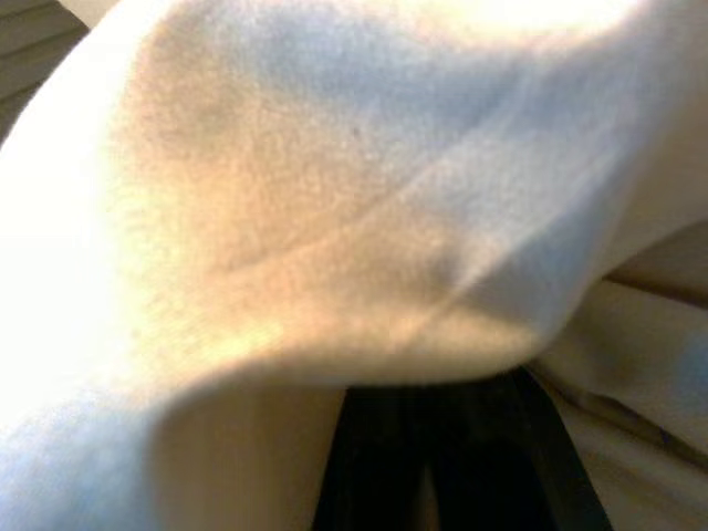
By my estimate, the surface at column 594, row 431 is 7.7 centimetres from the camera.
The Euclidean distance from the surface at column 675, row 34 to the surface at column 651, row 80 measures 0.8 centimetres.
In this image, the depth of the surface at column 499, row 409 is roughly 6.2 centimetres.
The surface at column 642, row 456 has a depth from the camera of 7.4 centimetres.
Seen from the camera, the surface at column 675, row 34 lies at a depth of 6.9 centimetres.
distance from the surface at column 499, row 409 to the surface at column 570, row 377 is roughly 2.0 centimetres
In camera coordinates, the surface at column 672, row 445 has a depth of 7.1 centimetres.
The image puts the surface at column 570, row 377 at a depth of 7.4 centimetres.
